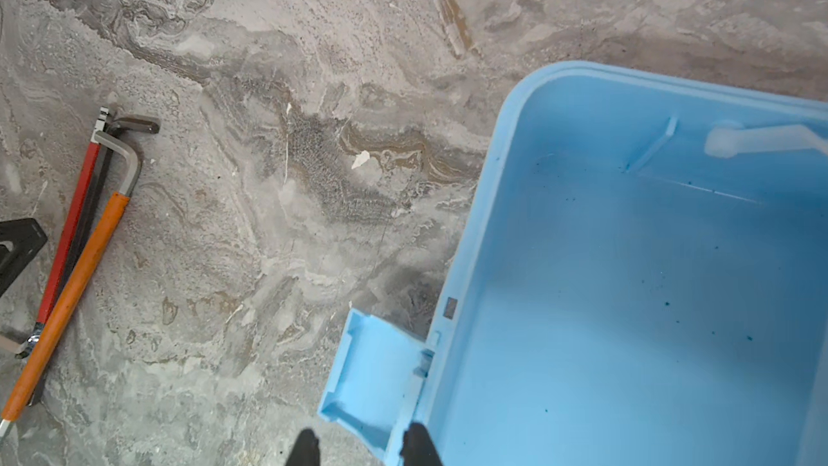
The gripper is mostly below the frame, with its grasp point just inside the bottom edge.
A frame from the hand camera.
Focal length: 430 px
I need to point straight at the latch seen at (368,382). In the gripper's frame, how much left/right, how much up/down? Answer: right 0.8 centimetres, down 6.6 centimetres
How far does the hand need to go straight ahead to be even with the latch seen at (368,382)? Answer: 7.7 centimetres
